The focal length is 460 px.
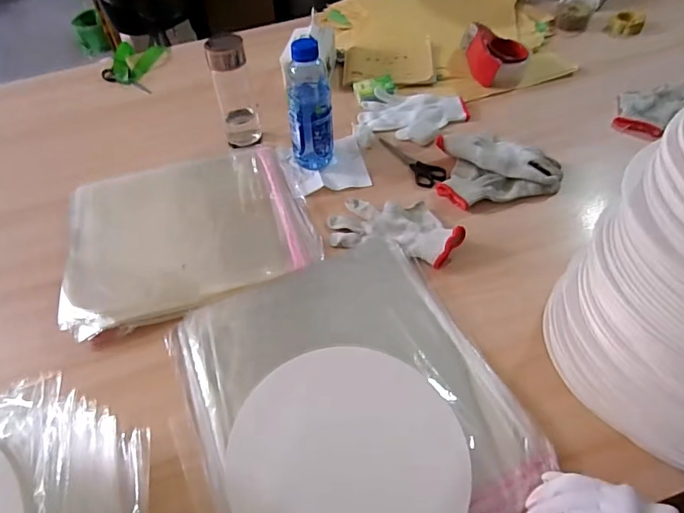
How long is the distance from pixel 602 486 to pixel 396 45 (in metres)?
0.892

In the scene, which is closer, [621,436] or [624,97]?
[621,436]

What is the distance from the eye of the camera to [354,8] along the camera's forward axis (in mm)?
1171

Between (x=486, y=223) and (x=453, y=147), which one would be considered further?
(x=453, y=147)

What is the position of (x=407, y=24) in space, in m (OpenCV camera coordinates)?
(0.144, -0.523, 1.054)

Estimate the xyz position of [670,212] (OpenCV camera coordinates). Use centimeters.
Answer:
(25.3, -3.4, 38.2)

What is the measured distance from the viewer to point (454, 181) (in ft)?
2.425

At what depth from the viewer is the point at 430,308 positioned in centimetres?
58.3

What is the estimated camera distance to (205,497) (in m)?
0.452

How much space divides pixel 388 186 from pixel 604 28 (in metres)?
0.727

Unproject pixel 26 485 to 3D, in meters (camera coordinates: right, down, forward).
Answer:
(-0.227, 0.165, 0.311)

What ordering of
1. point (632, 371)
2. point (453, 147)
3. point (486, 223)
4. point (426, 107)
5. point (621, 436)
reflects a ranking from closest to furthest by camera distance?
point (632, 371)
point (621, 436)
point (486, 223)
point (453, 147)
point (426, 107)

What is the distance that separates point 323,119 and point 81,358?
49.0cm

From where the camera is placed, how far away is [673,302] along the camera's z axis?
0.386 m

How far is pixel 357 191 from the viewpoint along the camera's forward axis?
0.751 meters

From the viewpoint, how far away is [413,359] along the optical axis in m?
0.556

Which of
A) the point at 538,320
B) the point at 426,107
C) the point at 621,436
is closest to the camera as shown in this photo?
the point at 621,436

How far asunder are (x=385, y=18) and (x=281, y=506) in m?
1.031

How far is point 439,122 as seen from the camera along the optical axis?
85.3 centimetres

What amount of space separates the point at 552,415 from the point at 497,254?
0.224m

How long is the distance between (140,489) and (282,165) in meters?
0.529

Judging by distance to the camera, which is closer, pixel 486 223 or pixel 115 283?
pixel 115 283

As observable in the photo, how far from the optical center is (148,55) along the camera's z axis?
107.7 cm
